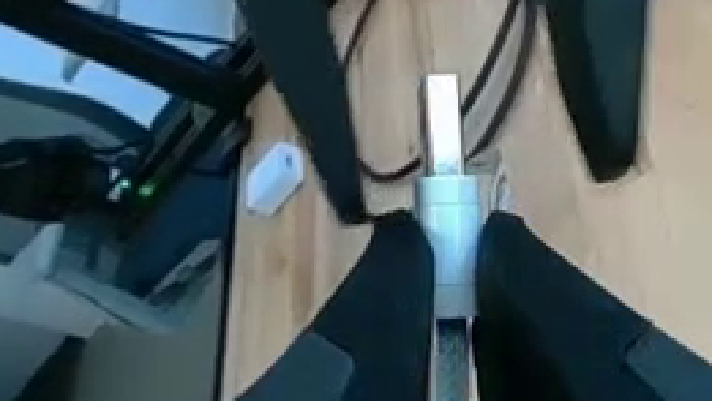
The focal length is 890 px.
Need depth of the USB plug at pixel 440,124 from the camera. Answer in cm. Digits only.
11.1
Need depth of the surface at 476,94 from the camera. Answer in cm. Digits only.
51.5
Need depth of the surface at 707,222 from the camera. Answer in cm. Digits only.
34.7
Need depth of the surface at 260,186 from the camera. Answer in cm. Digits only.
70.2
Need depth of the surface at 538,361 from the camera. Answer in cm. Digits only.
7.4
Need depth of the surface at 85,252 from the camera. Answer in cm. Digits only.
181.3
